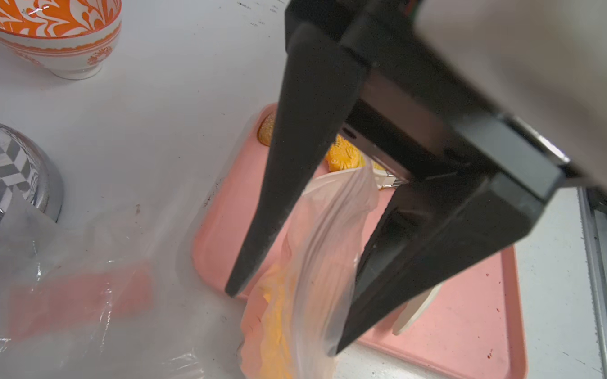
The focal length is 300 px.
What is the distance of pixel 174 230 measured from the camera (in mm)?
256

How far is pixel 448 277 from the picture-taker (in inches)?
3.57

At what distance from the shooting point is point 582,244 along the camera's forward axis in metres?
0.372

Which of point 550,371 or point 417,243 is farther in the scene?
point 550,371

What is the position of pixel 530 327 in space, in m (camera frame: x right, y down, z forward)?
(0.222, 0.128, 0.292)

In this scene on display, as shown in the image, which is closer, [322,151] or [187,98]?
[322,151]

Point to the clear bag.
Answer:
(329,238)

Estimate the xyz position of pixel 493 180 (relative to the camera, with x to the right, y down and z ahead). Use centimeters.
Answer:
(4.9, -0.2, 8.2)

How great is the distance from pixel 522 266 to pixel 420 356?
169mm

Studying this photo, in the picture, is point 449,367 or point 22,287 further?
point 449,367

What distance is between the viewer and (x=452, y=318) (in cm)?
27.3

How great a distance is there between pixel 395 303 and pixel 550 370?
295mm

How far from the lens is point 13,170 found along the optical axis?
0.233 metres

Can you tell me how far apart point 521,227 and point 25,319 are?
0.945 feet

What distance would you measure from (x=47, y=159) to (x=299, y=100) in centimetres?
27.7

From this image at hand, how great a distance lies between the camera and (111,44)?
0.304m

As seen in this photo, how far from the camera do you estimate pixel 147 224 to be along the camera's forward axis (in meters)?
0.253

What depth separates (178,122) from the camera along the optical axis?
322 mm
